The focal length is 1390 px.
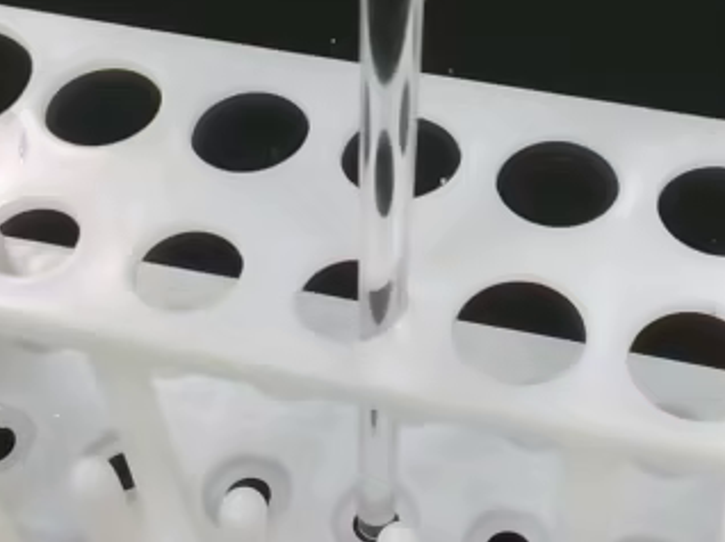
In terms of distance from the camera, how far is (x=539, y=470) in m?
0.299

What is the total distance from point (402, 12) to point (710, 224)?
0.186m

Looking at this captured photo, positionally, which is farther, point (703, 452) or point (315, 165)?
point (315, 165)

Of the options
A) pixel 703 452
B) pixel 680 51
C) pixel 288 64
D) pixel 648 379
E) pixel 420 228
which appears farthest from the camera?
pixel 680 51

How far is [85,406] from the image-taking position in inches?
12.49

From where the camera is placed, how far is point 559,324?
33.0cm

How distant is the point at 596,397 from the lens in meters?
0.213

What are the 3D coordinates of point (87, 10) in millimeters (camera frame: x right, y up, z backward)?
(-79, 75, -402)

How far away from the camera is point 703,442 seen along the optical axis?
0.206m

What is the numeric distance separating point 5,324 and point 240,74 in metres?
0.065

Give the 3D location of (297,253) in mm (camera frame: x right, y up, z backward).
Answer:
(-11, 3, -235)

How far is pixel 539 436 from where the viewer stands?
0.215 meters

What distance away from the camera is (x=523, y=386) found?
21.6 cm

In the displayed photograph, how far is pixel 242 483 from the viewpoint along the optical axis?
1.008 ft

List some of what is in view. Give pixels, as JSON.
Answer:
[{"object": "thin clear glass rod", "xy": [388, 85]}]

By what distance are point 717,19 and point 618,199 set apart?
0.170 meters

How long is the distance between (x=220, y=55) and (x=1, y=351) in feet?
0.334

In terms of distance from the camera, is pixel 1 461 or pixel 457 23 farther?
pixel 457 23
